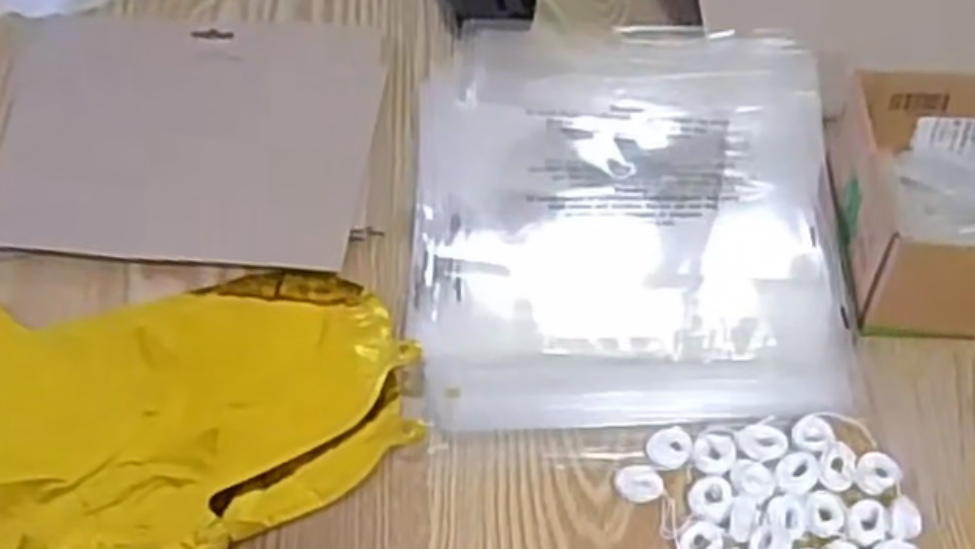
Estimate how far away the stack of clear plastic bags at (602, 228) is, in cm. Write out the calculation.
Opposite edges: (410, 268), (837, 271)
Actual span ~ 22.9 cm
Apparent span = sqrt((837 - 410)**2 + (271 - 268)**2) = 427 px
Focal length ~ 1050 px
Distance = focal length * actual span / apparent span = 1050 * 22.9 / 427 = 56.3 cm
